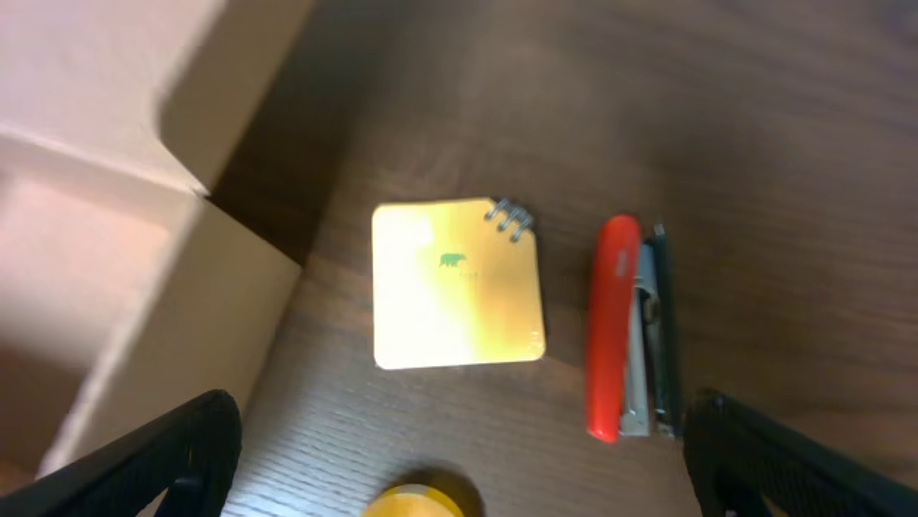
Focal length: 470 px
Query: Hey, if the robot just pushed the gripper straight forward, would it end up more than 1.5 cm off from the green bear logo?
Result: Yes.
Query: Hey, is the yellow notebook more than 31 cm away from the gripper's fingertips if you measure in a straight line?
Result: No.
